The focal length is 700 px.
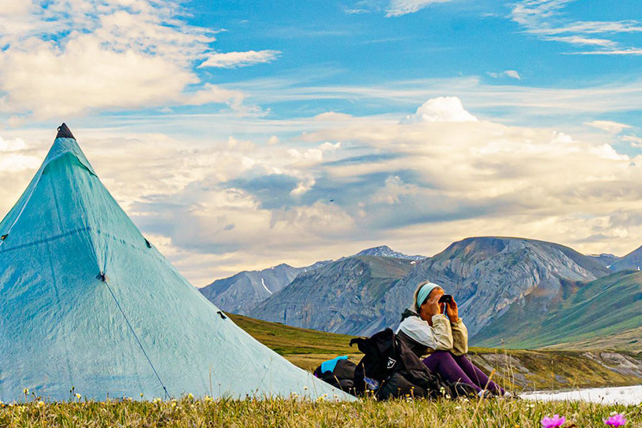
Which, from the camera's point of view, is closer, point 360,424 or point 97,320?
point 360,424

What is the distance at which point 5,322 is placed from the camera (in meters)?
11.3

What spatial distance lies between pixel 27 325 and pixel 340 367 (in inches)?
215

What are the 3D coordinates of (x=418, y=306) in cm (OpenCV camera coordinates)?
(161, 156, 1168)

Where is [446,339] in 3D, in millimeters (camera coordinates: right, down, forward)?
(1952, 1973, 10927)

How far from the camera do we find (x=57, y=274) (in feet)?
38.7

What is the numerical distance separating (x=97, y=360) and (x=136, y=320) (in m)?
0.94

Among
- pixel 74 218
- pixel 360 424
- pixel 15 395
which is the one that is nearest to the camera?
pixel 360 424

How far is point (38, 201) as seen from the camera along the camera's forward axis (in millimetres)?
12738

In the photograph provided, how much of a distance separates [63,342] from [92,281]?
1.15 m

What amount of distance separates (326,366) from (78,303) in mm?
4525

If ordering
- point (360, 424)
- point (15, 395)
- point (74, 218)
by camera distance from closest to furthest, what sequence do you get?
point (360, 424)
point (15, 395)
point (74, 218)

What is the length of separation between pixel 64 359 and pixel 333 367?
4721 millimetres

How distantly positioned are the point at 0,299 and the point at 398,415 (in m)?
7.58

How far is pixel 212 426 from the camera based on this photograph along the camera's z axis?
21.7ft

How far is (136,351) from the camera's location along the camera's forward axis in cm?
1123

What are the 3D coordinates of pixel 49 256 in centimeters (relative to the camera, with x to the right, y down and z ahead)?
(-479, 76, 1204)

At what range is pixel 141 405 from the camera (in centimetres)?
833

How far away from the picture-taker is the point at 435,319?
11008 mm

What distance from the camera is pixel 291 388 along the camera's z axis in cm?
1185

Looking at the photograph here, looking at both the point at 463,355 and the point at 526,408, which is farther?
the point at 463,355

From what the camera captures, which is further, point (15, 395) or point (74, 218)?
point (74, 218)

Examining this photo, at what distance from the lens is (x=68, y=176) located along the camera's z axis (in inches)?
517
